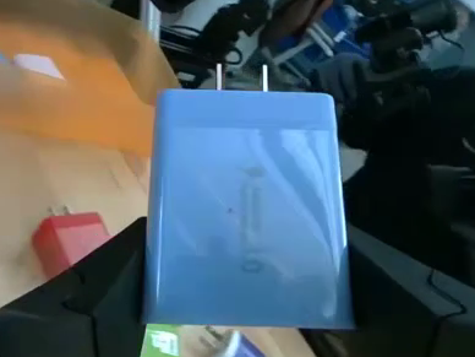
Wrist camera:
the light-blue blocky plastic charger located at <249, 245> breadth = 4.3 cm
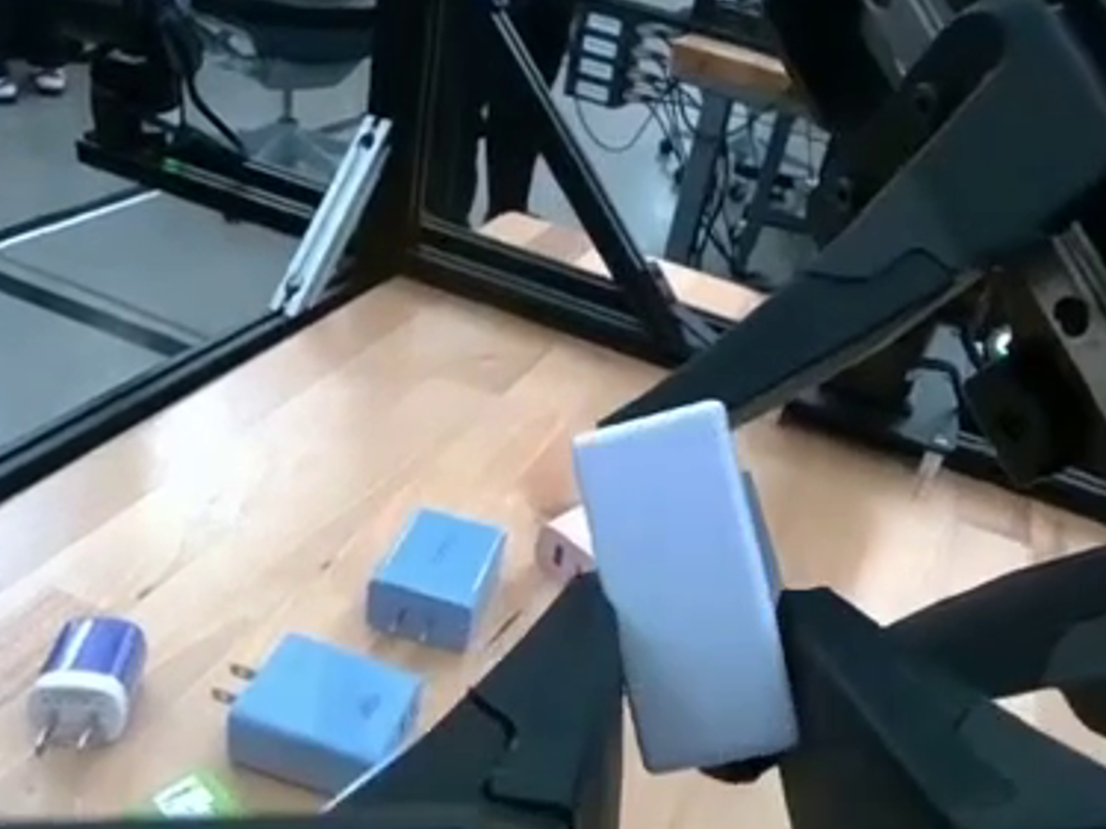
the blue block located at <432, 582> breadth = 4.7 cm
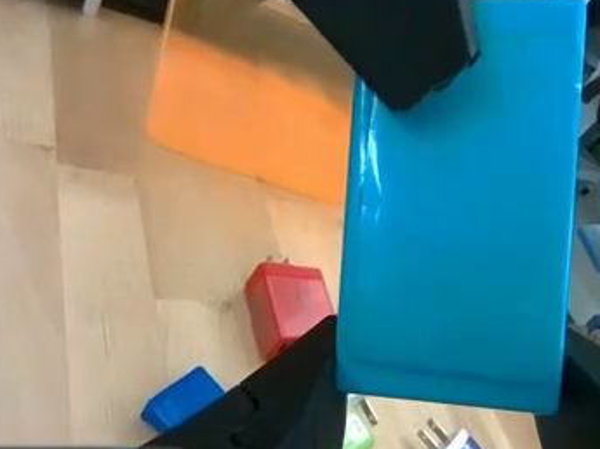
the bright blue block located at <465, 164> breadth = 3.3 cm
